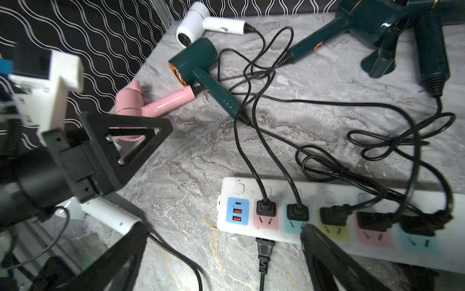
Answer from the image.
Is the black plug at (333, 215) found on the right side of the jaws from the camera's view?
Yep.

What planar move lines the claw up with the power strip, no forward motion in inches?
The offset is 7.8 inches right and 3.8 inches down.

How far the fingers are from the copper-ringed teal blow dryer at (191, 64) in inches?
Distance is 15.3 inches.

What's the camera's distance to the power strip in inches?
7.2 inches, roughly.

How far must the jaws travel forward to reach the level of the black plug at (333, 215) in inches?
Looks like 3.2 inches.

